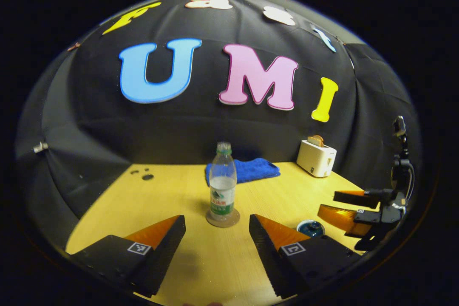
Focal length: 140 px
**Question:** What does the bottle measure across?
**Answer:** about 0.061 m

